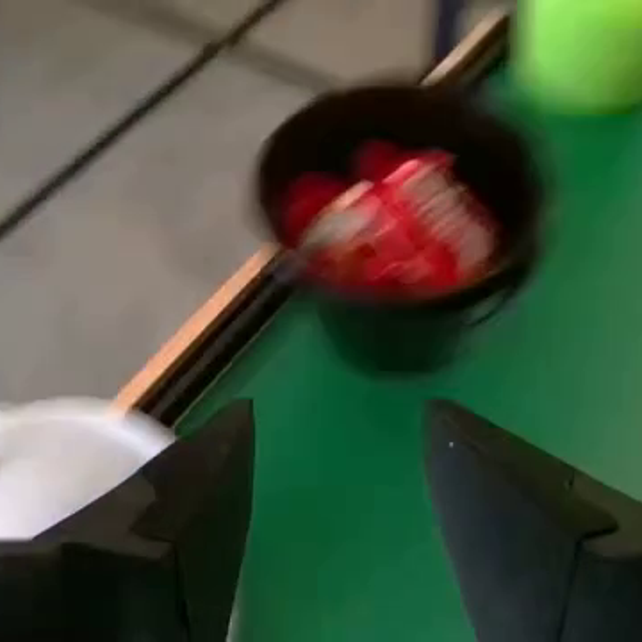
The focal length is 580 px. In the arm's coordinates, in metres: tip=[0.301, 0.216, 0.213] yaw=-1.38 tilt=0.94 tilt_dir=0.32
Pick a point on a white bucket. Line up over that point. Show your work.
White bucket: pixel (22, 473)
Where the gripper would land: (392, 596)
Gap right in the picture ≈ -0.160 m
Gap up in the picture ≈ 0.043 m
Picture right, in the arm's axes = (cos(yaw), sin(yaw)) = (cos(-1.38), sin(-1.38)) = (0.190, -0.982)
Picture up, in the arm's axes = (-sin(yaw), cos(yaw)) = (0.982, 0.190)
Move = gap right · picture right + gap up · picture up = -0.160 · (0.190, -0.982) + 0.043 · (0.982, 0.190) = (0.012, 0.165) m
Goal = tip + move = (0.301, 0.216) + (0.012, 0.165) = (0.313, 0.381) m
Length of the move = √(0.012² + 0.165²) = 0.165 m
Lined up already (within 0.02 m)? 0.165 ≥ 0.02, so no
